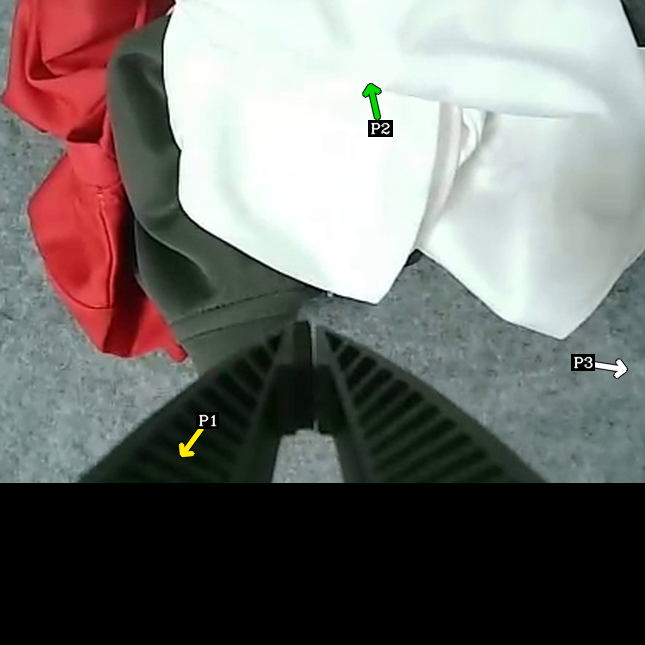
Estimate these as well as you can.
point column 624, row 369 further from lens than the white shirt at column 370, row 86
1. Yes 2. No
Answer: 1
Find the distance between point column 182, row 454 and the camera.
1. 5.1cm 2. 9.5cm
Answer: 2
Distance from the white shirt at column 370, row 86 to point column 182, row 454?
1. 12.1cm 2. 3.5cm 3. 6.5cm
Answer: 1
